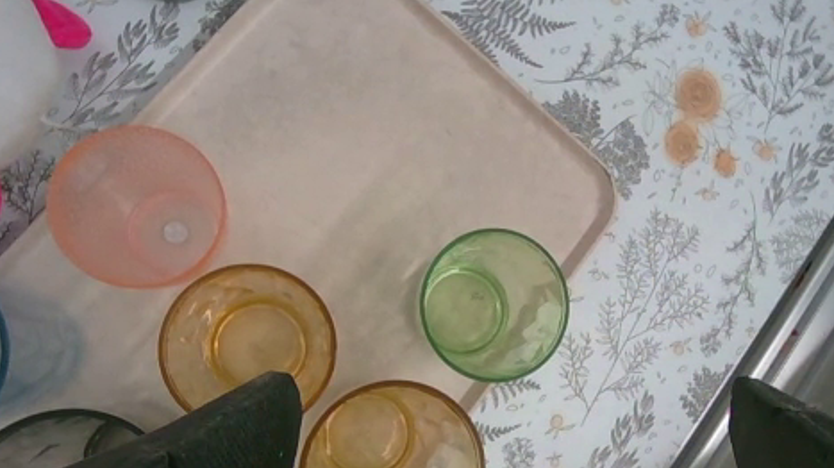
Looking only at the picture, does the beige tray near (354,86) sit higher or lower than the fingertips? In the picture, the beige tray near (354,86) appears higher than the fingertips.
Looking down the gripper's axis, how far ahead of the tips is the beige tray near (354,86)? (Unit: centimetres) The forward offset of the beige tray near (354,86) from the gripper's fingertips along the gripper's pointing direction is 31.6 cm.
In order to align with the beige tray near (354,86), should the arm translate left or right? To bring the tool in line with the beige tray near (354,86), nudge it left.
